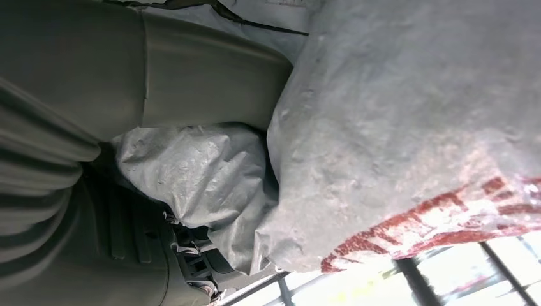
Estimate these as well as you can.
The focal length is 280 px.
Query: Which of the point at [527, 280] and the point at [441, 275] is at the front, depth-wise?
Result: the point at [527, 280]
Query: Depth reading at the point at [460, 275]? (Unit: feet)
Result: around 7.2 ft
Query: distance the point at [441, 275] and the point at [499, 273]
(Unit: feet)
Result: around 1.3 ft
